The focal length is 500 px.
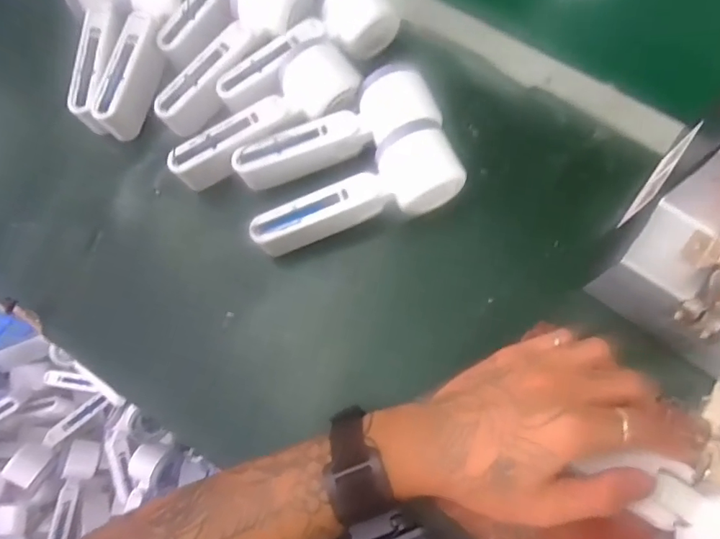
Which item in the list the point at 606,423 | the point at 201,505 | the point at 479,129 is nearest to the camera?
the point at 606,423

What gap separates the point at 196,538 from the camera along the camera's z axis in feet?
0.949

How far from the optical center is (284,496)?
0.295m

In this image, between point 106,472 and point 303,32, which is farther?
point 106,472

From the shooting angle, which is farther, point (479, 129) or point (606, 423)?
point (479, 129)

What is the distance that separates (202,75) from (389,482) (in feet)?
1.094

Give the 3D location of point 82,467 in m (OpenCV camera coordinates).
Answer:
(-0.405, 0.290, 0.771)

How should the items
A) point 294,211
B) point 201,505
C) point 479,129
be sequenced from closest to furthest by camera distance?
point 201,505
point 294,211
point 479,129

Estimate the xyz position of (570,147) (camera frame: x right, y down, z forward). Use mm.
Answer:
(182, -105, 423)

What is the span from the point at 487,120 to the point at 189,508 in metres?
0.361

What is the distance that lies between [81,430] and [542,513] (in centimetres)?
72.5

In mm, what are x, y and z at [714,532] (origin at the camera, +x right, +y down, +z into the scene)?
(202, 149, 276)

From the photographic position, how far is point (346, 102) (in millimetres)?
406

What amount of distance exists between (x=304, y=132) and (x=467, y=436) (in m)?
0.252

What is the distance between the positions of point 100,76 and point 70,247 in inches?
5.50

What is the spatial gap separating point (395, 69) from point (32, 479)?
74.3 cm

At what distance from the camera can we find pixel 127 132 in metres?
0.435

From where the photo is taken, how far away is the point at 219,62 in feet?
1.349

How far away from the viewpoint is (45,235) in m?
0.428

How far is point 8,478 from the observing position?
72.6cm

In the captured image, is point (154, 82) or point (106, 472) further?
point (106, 472)

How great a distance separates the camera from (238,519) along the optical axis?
29.3 cm

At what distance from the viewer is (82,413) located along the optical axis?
0.772m
